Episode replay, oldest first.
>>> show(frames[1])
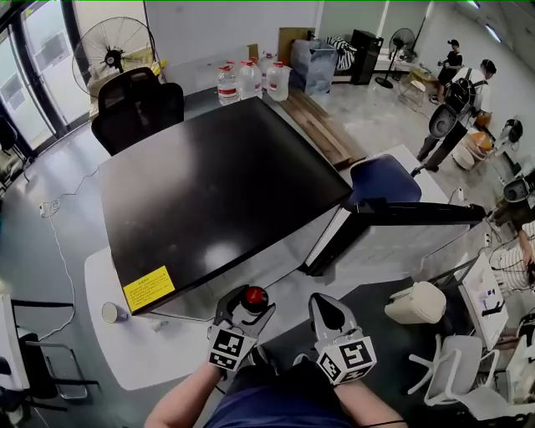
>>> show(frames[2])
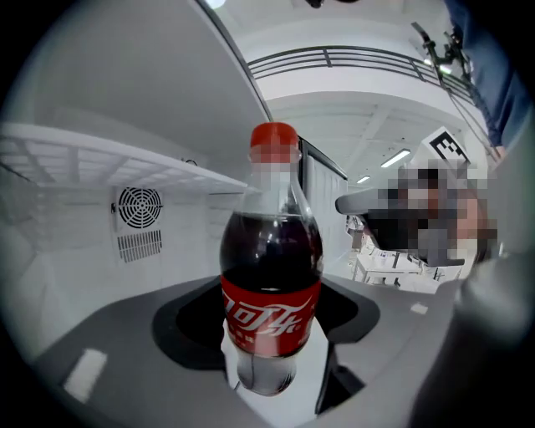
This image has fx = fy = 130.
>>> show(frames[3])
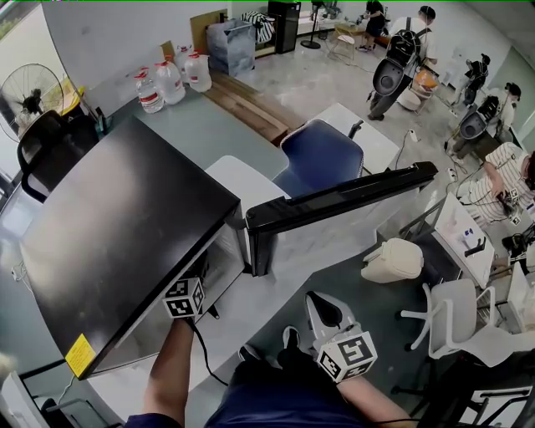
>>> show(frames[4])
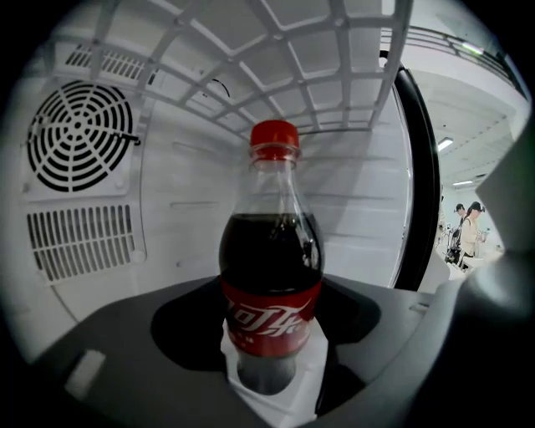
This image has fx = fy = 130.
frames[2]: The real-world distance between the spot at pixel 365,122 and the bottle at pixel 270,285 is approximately two hundred seventy-two centimetres.
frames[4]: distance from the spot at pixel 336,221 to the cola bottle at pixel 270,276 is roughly ten centimetres
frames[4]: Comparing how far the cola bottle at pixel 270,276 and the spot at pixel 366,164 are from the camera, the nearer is the cola bottle at pixel 270,276.
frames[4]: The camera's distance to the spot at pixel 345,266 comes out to twelve centimetres.
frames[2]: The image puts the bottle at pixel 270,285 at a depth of six centimetres.
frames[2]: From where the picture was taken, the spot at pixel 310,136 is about two hundred thirty-six centimetres away.
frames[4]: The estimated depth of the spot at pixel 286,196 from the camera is six centimetres.
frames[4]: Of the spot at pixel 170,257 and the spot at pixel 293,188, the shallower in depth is the spot at pixel 293,188.
